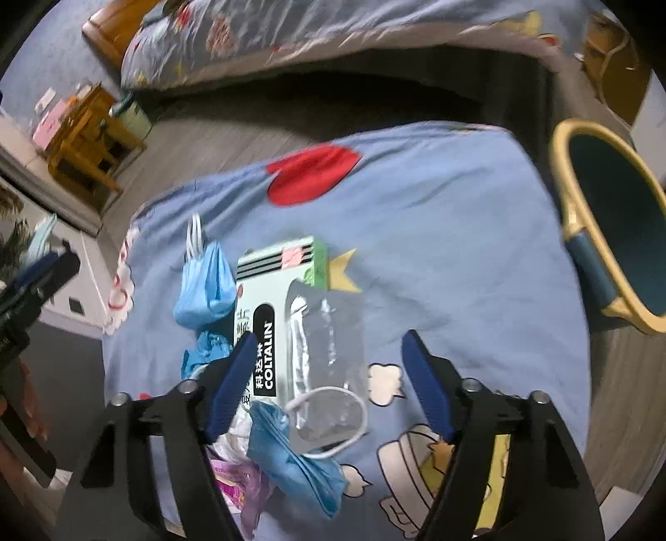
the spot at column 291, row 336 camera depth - 6 in
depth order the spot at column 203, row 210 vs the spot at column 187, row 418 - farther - the spot at column 203, row 210
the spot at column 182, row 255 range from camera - 9 in
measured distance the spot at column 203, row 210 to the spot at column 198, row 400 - 9 in
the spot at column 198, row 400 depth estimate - 3 in
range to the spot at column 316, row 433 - 5 in
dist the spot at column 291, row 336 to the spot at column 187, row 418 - 4 in
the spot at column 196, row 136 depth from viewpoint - 31 in
